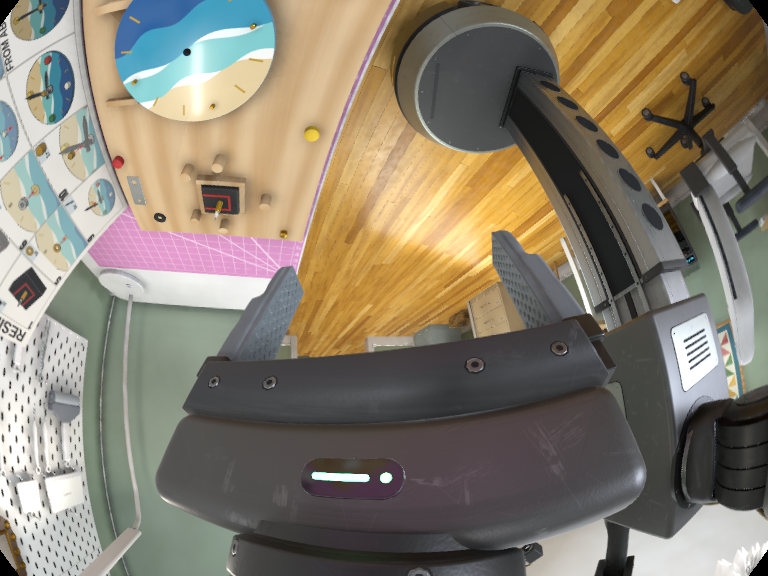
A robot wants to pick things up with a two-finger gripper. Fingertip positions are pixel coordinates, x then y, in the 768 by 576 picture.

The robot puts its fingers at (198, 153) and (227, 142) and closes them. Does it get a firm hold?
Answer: No

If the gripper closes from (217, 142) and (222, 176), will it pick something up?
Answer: Yes

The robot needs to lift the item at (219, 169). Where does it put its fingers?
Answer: [[207, 155], [232, 164]]

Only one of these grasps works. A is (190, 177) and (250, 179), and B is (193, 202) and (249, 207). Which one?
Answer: B

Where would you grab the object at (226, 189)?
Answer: [[194, 194], [246, 204]]

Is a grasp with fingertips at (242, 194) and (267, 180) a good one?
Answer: No

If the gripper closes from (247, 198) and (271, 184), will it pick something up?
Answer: No

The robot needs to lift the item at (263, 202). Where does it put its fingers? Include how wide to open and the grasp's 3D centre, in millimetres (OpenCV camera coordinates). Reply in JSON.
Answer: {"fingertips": [[254, 197], [278, 200]], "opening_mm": 37, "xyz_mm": [-173, -130, 372]}

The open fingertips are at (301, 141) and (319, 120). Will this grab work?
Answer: Yes

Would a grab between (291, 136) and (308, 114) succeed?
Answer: No

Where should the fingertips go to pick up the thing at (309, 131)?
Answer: [[295, 130], [329, 133]]

